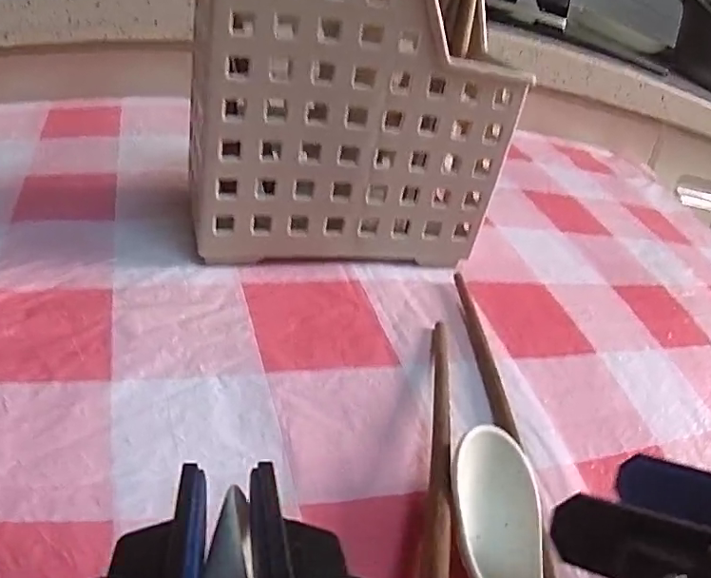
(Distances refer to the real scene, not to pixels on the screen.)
Q1. What's the spatial distance between point column 597, row 367 and point column 159, row 467? No need to be exact. Answer in a sentence.
A1. A straight line from point column 597, row 367 to point column 159, row 467 would be 8 in long.

Q2. What's the spatial distance between point column 55, row 270 and point column 703, row 101? No need to be exact. Answer in a sentence.
A2. A straight line from point column 55, row 270 to point column 703, row 101 would be 29 in long.

Q3. What's the spatial distance between point column 469, row 382 and point column 444, row 242? No need to be exact. Answer in a sentence.
A3. A straight line from point column 469, row 382 to point column 444, row 242 would be 3 in long.

Q4. Range to point column 444, row 242? No need to be exact. Tell me briefly.
A4. Point column 444, row 242 is at a depth of 12 in.

Q5. In this picture, how far from the camera is point column 55, row 270? No need to be exact. Tell me briefly.
A5. The camera depth at point column 55, row 270 is 9 in.

Q6. Which of the two, point column 597, row 367 or point column 159, row 467, is further from the camera? Answer in a sentence.
A6. Seen from the camera, of point column 597, row 367 and point column 159, row 467 the further one is point column 597, row 367.

